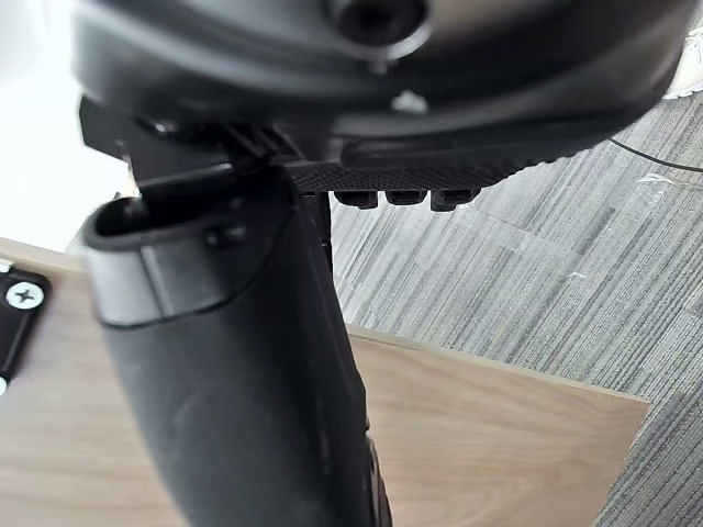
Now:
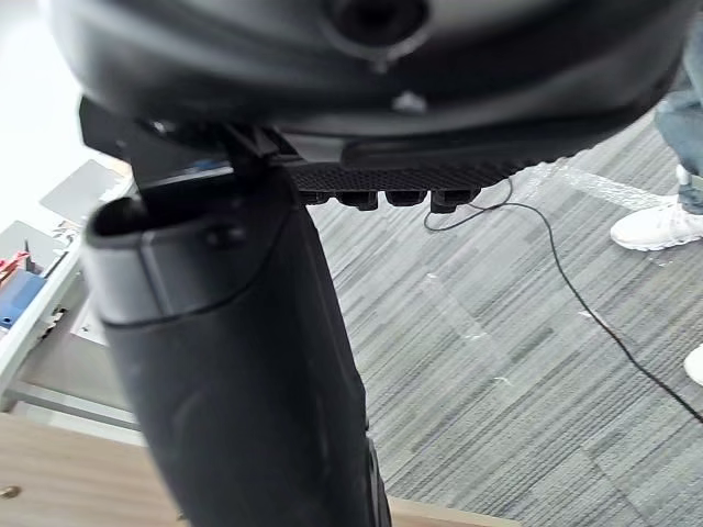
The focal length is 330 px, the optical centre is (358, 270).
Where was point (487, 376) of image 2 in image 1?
[556, 278]
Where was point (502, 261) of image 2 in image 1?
hidden
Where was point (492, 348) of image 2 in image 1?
[553, 250]
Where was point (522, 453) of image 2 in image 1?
[619, 337]
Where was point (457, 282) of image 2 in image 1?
[493, 202]
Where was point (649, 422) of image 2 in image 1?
out of view
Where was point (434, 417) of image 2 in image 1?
[512, 336]
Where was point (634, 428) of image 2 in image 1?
out of view
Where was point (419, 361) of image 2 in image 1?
[477, 290]
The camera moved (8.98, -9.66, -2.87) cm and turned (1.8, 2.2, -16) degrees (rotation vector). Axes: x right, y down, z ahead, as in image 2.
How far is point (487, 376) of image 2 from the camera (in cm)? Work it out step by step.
Same point in image 1: (556, 278)
Lens distortion: small
Corrected for the turn = (556, 278) rotated by (-1.8, -2.2, 16) degrees = (529, 340)
Shift in x = 529 - 487 = 42 px
Pixels from centre = 529 - 358 = 171 px
Depth = (focal length × move right - pixels from centre × move ahead) / shift = (330 × 8.98 - 171 × (-2.87)) / 42 = (2963.4 - (-490.77)) / 42 = 3454.17 / 42 = 82.2 cm
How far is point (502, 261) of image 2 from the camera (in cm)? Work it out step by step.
Same point in image 1: hidden, so can't triangulate
Depth ≈ 95.4 cm
